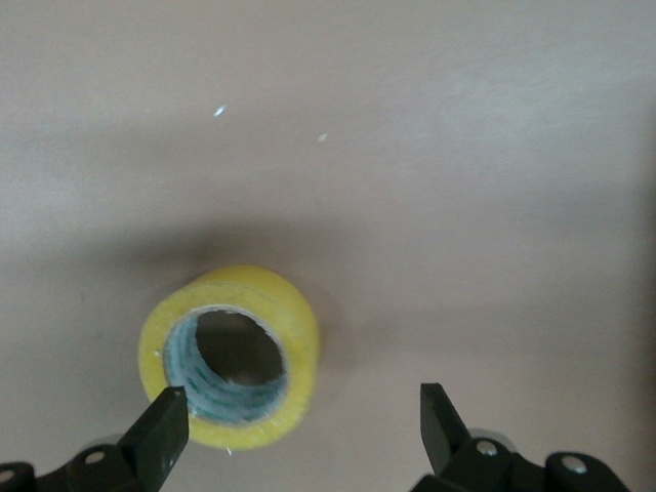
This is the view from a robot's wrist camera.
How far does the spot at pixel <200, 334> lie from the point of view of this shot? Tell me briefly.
Looks like 276 millimetres.
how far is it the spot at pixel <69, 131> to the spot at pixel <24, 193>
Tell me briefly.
Roughly 55 millimetres.
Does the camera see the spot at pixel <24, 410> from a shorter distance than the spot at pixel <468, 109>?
no
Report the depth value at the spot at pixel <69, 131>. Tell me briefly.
Roughly 261 millimetres.
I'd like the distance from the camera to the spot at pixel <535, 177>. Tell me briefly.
It's roughly 249 millimetres from the lens.
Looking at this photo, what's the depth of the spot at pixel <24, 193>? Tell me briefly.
The camera is 270 millimetres from the spot at pixel <24, 193>.
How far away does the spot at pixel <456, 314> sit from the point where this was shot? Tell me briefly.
Approximately 266 millimetres.
